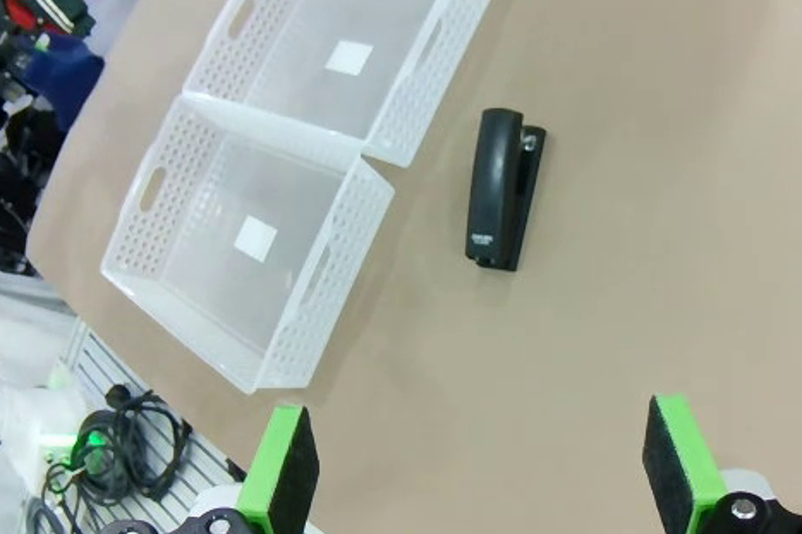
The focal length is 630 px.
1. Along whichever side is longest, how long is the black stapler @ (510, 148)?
Taking its longest dimension, the black stapler @ (510, 148) measures about 11.6 centimeters.
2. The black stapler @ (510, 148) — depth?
The black stapler @ (510, 148) lies at roughly 44.9 centimeters from the camera.
